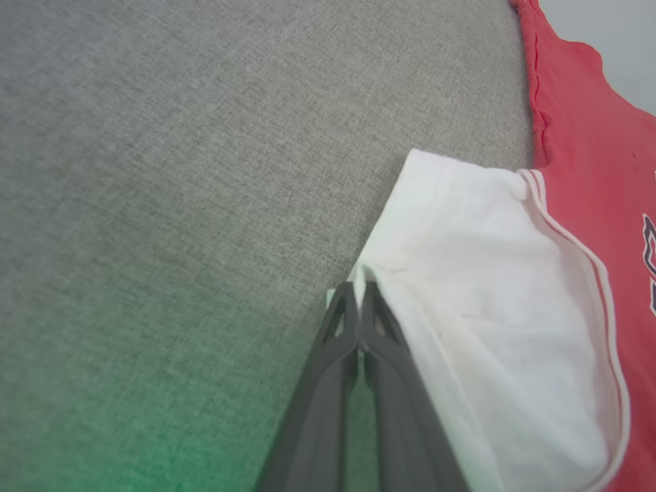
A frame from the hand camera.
Of the two, the spot at pixel (475, 72) and the spot at pixel (430, 184), the one nearest the camera is the spot at pixel (430, 184).
Along the camera's viewing axis, the spot at pixel (76, 268) is nine centimetres out.
For the spot at pixel (482, 204) versus the spot at pixel (154, 268), closer to the camera is the spot at pixel (154, 268).
